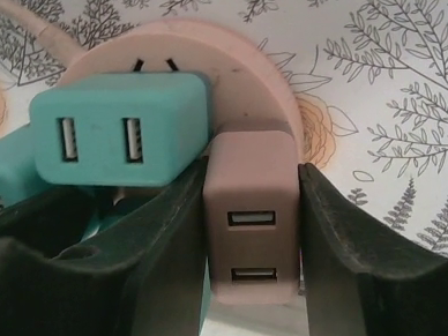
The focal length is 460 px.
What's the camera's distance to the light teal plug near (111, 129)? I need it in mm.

That's 117 millimetres.

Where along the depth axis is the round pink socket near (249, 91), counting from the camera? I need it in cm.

About 15.6 centimetres from the camera.

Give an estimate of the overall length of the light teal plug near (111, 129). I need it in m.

0.050 metres.

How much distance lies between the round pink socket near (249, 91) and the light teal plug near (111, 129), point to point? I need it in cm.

approx 5.4 centimetres

